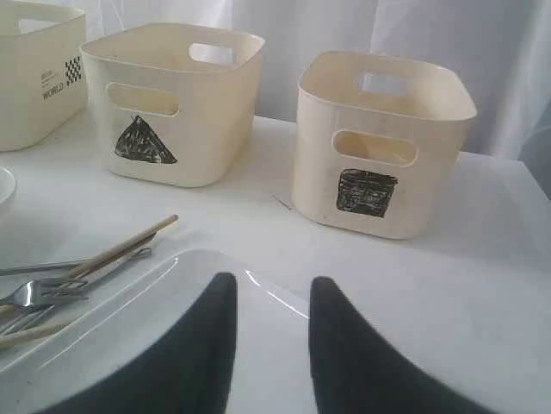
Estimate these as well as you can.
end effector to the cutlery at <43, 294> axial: 178 millimetres.
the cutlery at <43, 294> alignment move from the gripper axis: 173 millimetres left / 114 millimetres down.
